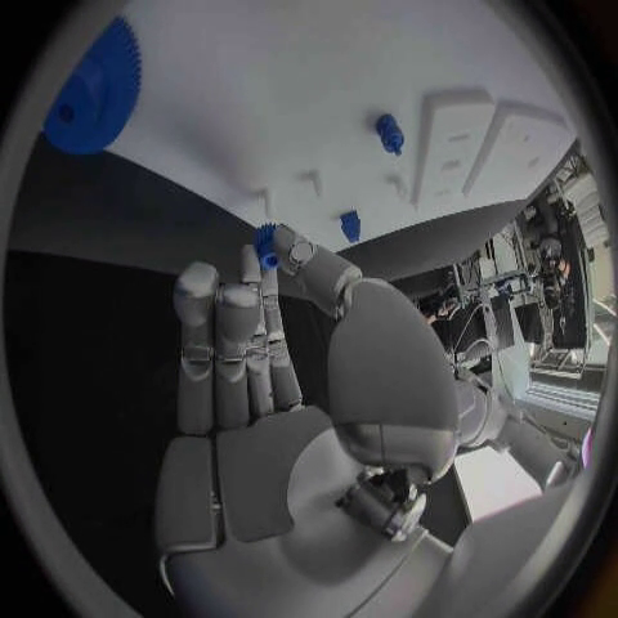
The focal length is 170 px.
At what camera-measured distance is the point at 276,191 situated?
0.414ft

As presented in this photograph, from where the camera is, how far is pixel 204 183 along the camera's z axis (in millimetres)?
100

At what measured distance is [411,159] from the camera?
0.101 m

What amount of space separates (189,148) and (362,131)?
0.106 metres

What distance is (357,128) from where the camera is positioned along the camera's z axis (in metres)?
0.081

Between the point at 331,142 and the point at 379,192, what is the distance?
74 mm

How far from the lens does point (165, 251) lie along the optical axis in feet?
0.552

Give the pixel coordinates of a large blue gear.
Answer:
(92, 90)

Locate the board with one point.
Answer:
(258, 104)

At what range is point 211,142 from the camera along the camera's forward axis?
74mm

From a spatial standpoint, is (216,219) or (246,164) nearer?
(246,164)

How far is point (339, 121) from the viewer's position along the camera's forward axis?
7.7cm

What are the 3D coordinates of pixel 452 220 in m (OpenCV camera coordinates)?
(0.235, -0.112, 0.201)

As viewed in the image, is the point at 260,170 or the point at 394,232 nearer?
the point at 260,170

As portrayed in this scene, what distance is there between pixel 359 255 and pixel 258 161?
25.7 cm

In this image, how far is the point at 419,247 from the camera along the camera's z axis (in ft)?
1.002

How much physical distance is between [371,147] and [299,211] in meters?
0.082

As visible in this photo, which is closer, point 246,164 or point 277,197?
point 246,164

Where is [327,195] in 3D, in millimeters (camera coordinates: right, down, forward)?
(21, -81, 141)
